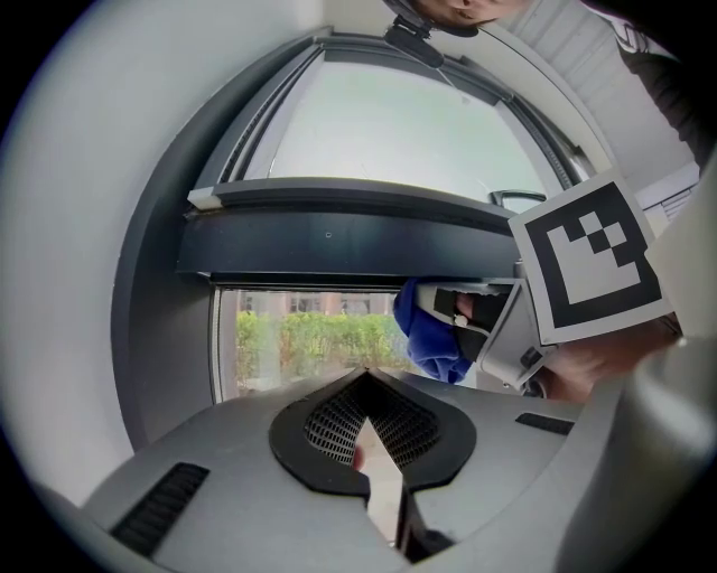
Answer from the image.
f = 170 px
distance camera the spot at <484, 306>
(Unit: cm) 10.9 centimeters.
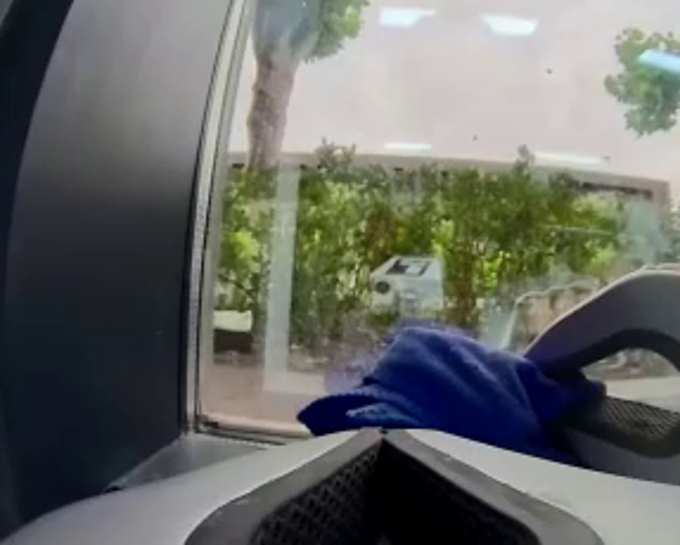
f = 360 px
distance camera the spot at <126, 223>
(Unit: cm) 15.1 centimeters.
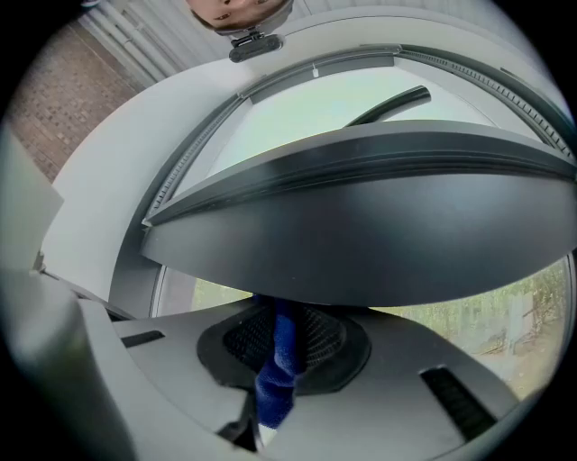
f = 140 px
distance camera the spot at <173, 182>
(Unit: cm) 29.8 centimeters.
